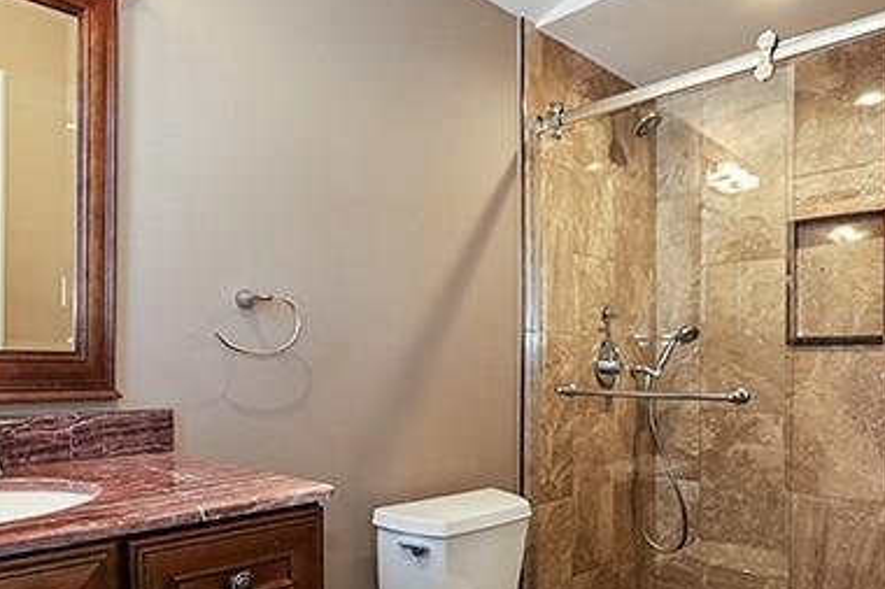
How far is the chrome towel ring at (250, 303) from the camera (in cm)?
175.6
